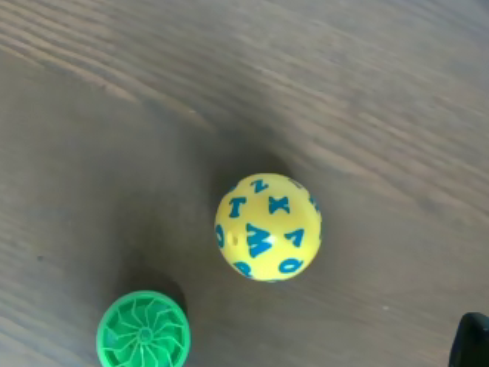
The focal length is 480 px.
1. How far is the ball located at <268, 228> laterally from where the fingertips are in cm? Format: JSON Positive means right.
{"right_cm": 2.8}
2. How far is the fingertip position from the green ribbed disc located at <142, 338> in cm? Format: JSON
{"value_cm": 18.1}
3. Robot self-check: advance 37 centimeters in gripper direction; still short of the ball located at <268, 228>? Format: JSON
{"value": false}
